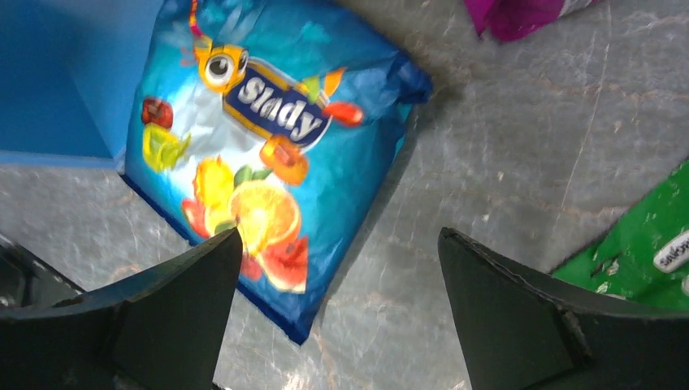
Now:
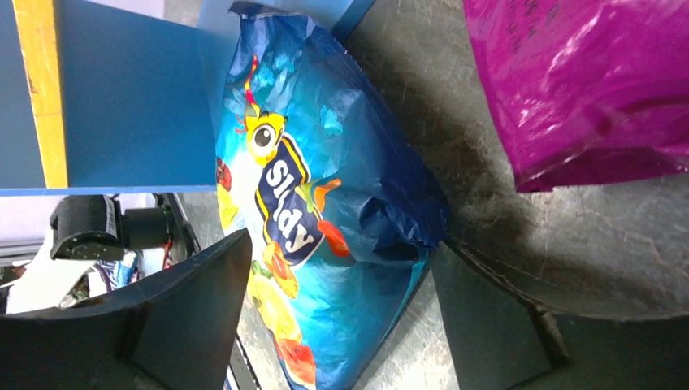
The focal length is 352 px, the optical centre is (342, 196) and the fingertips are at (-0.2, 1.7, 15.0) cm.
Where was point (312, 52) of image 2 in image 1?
out of view
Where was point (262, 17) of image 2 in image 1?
out of view
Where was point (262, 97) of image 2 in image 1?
[213, 31]
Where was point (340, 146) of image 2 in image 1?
[334, 48]
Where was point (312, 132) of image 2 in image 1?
[290, 50]
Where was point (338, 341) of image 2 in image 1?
[339, 217]
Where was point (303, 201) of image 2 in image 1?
[304, 95]
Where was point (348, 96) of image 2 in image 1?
[335, 12]
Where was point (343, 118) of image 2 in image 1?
[331, 29]
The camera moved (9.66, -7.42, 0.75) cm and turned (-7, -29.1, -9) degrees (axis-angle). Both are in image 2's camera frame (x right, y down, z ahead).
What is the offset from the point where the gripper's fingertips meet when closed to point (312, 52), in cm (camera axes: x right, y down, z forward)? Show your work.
In image 1: out of view, so can't triangulate
Depth by eye ≈ 17.0 cm
Right of the camera = (x - centre x) · depth / focal length = (312 - 342) · 17.0 / 352 = -1.4 cm
Down from the camera = (y - centre y) · depth / focal length = (52 - 196) · 17.0 / 352 = -7.0 cm
From the fingertips = (right, down, depth) - fingertips = (-1.4, -7.0, 17.0) - (-0.2, 1.7, 15.0) = (-1.2, -8.7, 2.0) cm
Between the fingers? no
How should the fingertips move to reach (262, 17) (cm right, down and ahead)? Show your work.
In image 1: out of view, so can't triangulate
Depth by eye ≈ 19.6 cm
Right of the camera = (x - centre x) · depth / focal length = (262 - 342) · 19.6 / 352 = -4.5 cm
Down from the camera = (y - centre y) · depth / focal length = (17 - 196) · 19.6 / 352 = -10.0 cm
From the fingertips = (right, down, depth) - fingertips = (-4.5, -10.0, 19.6) - (-0.2, 1.7, 15.0) = (-4.3, -11.7, 4.6) cm
Between the fingers? no
